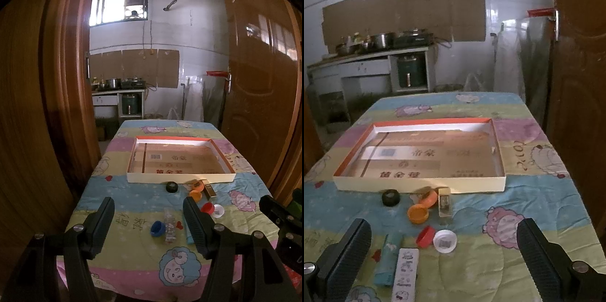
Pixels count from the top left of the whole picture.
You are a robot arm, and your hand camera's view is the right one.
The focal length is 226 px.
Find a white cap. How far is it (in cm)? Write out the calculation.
Position in the image: (445, 240)
Edges: (432, 241), (457, 241)
Size in pixels = 457 - 432 = 25 px
Physical size ~ 3.1 cm
Distance from the camera = focal length * physical size / size in pixels = 226 * 3.1 / 25 = 28.0 cm
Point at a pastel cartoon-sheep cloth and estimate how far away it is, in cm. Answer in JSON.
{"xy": [523, 203], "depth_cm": 33.2}
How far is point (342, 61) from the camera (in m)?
1.709
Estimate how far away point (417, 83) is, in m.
1.906
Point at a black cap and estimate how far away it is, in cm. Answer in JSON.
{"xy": [390, 197], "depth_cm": 34.9}
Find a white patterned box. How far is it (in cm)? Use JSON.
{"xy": [406, 276], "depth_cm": 23.2}
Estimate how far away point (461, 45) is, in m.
2.049
